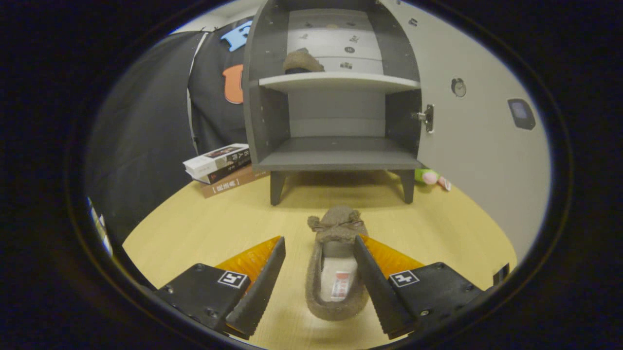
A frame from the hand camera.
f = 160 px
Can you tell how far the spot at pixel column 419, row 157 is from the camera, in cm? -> 26.5 cm.
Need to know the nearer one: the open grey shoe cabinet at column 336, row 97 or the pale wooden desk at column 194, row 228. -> Looks like the pale wooden desk.
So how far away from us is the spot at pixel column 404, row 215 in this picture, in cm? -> It's roughly 31.2 cm from the lens.
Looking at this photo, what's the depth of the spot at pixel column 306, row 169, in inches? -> It's 11.4 in away.
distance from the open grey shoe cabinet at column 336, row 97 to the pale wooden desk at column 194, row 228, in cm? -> The distance is about 55.9 cm.
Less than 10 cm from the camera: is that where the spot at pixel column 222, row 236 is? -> No.
